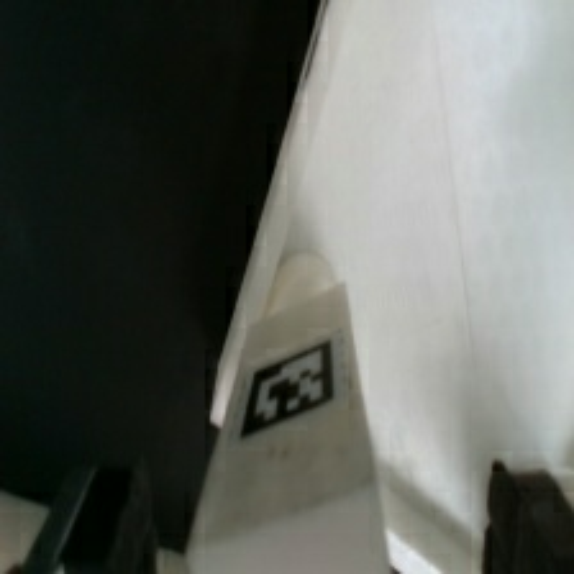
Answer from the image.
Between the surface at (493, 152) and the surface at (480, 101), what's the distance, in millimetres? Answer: The distance is about 13 mm.
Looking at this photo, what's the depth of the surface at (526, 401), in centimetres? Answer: Maybe 17.6 cm.
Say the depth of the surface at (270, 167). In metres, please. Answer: About 0.155 m.
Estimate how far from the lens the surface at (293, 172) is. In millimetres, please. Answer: The surface at (293, 172) sits about 129 mm away.
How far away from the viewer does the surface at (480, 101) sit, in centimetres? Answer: The surface at (480, 101) sits about 15.8 cm away.
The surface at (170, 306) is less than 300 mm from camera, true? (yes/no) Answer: Yes
